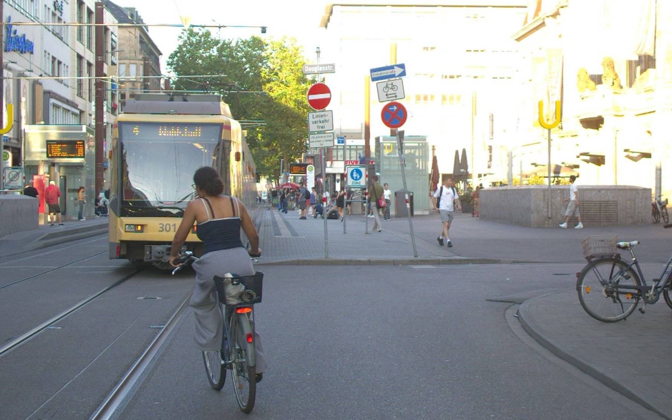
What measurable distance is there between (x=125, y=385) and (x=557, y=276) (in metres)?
14.9

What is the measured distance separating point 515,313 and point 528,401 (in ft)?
24.6

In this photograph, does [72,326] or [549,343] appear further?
[72,326]

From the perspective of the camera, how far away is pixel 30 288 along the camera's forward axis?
21057mm

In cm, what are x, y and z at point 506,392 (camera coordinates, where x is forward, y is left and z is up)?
(1040, -136, -144)

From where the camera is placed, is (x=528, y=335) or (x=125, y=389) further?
(x=528, y=335)

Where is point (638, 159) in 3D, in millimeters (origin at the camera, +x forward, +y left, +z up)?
(78695, -18224, 3032)

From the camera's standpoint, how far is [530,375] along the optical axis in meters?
11.4

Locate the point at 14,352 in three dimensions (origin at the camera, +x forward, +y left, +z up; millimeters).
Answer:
(12793, 3156, -1385)

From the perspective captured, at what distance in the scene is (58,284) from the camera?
21932 millimetres

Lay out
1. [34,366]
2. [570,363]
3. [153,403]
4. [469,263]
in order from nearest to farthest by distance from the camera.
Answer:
[153,403]
[34,366]
[570,363]
[469,263]

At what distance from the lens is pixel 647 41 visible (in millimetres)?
74241

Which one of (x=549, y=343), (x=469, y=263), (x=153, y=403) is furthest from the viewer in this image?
(x=469, y=263)

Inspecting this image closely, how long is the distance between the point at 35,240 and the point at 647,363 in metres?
27.9

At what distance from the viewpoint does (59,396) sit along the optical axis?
32.4 ft

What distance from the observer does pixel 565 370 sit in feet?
38.6

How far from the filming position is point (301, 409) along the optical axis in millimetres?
9194

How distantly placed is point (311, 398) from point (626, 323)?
602 centimetres

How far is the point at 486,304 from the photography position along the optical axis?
18333 millimetres

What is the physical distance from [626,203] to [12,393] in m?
38.8

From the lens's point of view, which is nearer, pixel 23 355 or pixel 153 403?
pixel 153 403

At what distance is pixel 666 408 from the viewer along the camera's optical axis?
9541 mm

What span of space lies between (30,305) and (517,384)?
9072 millimetres
